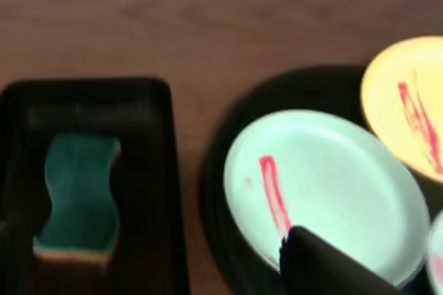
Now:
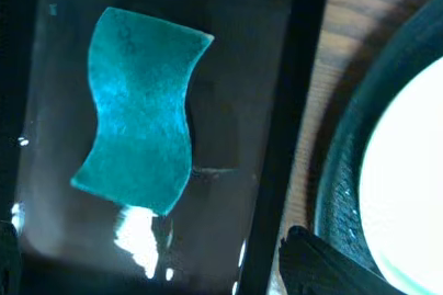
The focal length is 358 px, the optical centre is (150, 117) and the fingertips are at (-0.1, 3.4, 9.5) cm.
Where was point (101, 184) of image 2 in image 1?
[57, 239]
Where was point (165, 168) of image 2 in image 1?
[101, 220]
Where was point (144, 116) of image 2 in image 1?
[83, 192]
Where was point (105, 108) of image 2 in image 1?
[57, 191]
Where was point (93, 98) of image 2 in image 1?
[48, 191]
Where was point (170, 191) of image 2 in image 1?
[107, 234]
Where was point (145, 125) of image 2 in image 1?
[84, 196]
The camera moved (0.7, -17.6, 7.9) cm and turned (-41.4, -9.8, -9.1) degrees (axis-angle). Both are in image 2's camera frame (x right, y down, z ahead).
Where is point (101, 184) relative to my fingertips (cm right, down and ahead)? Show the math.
Match in image 1: (57, 239)
Lens distortion: small
Corrected for the turn = (57, 239) rotated by (41.4, 9.8, 9.1) degrees = (124, -43)
Disparity in y = -43 - 184 = -227 px
Pixels from centre = -43 - 117 = -160 px
Depth = (focal length · move down - pixels from centre · move ahead) / disparity = (358 · (-17.6) - (-160) · 7.9) / (-227) = (-6300.8 - (-1264)) / (-227) = -5036.8 / (-227) = 22.2 cm
Right of the camera = (x - centre x) · depth / focal length = (101 - 150) · 22.2 / 358 = -3.0 cm
Down from the camera = (y - centre y) · depth / focal length = (184 - 117) · 22.2 / 358 = 4.2 cm
From the fingertips = (right, down, depth) - fingertips = (-3.0, 4.2, 22.2) - (-0.1, 3.4, 9.5) = (-2.9, 0.8, 12.7) cm
Between the fingers? no
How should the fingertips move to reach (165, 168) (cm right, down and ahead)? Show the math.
Match in image 1: (101, 220)
Lens distortion: small
Corrected for the turn = (101, 220) rotated by (41.4, 9.8, 9.1) degrees = (170, -57)
Disparity in y = -57 - 168 = -225 px
Pixels from centre = -57 - 117 = -174 px
Depth = (focal length · move down - pixels from centre · move ahead) / disparity = (358 · (-17.6) - (-174) · 7.9) / (-225) = (-6300.8 - (-1374.6)) / (-225) = -4926.2 / (-225) = 21.9 cm
Right of the camera = (x - centre x) · depth / focal length = (165 - 150) · 21.9 / 358 = 0.9 cm
Down from the camera = (y - centre y) · depth / focal length = (168 - 117) · 21.9 / 358 = 3.1 cm
From the fingertips = (right, down, depth) - fingertips = (0.9, 3.1, 21.9) - (-0.1, 3.4, 9.5) = (1.0, -0.3, 12.4) cm
Between the fingers? no
